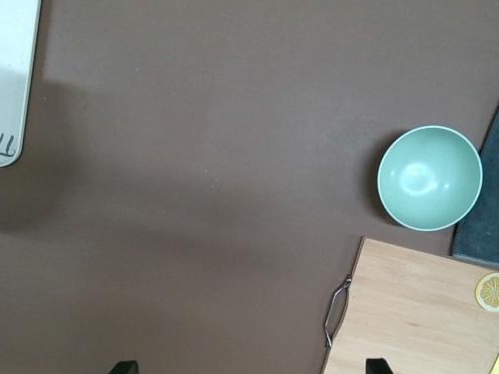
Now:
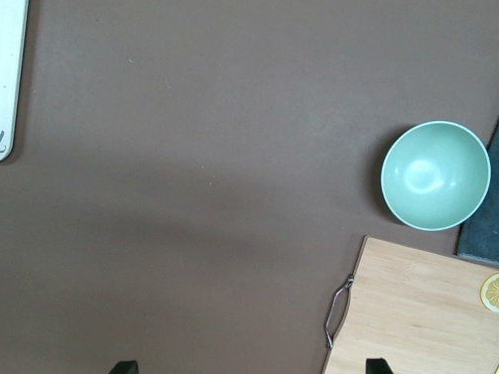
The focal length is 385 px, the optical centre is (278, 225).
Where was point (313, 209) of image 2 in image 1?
[313, 211]
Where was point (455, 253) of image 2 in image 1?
[450, 253]
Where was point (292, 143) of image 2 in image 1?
[291, 147]
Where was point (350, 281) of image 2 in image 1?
[349, 281]
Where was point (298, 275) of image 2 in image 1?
[297, 275]
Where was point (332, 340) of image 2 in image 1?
[332, 339]
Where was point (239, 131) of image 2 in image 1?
[241, 136]
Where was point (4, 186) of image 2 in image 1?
[12, 189]
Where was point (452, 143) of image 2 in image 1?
[446, 147]
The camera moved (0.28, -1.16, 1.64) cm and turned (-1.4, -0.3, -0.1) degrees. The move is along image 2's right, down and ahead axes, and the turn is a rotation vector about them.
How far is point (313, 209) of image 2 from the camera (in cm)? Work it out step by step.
In image 1: (313, 211)
Lens distortion: small
Without the rotation = (313, 211) rotated by (1.4, 0.3, 0.1) degrees = (315, 202)
Shift in y = 202 - 209 = -7 px, too small to triangulate
Estimated depth ~ 52.8 cm
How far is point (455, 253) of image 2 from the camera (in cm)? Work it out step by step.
In image 1: (450, 253)
Lens distortion: small
Without the rotation = (450, 253) rotated by (1.4, 0.3, 0.1) degrees = (452, 244)
Shift in y = 244 - 253 = -9 px, too small to triangulate
Estimated depth ~ 53.6 cm
